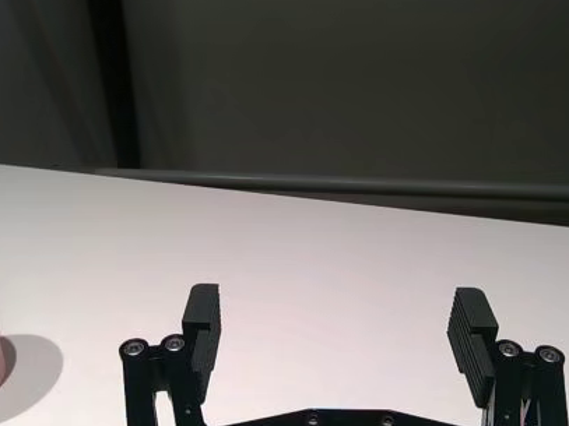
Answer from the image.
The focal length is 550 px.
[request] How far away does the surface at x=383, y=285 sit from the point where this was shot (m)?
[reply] 0.386m
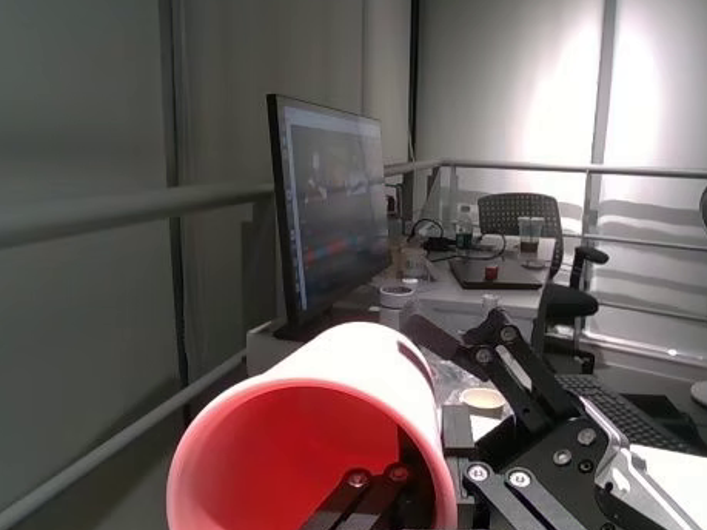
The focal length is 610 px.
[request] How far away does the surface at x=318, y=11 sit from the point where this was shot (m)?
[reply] 1.867m
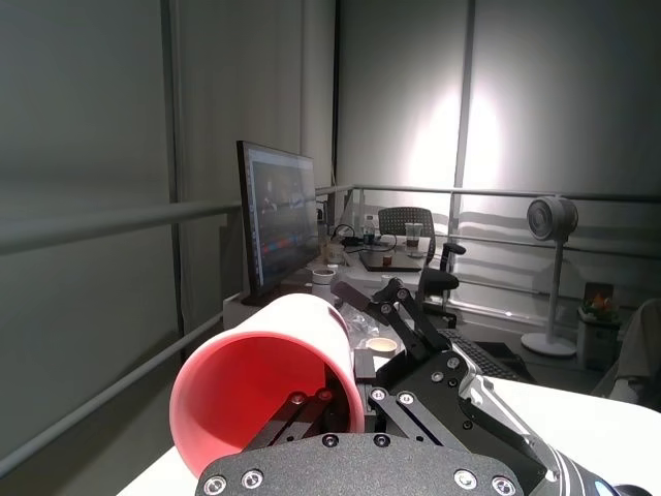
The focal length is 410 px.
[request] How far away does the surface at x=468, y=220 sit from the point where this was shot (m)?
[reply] 2.881m
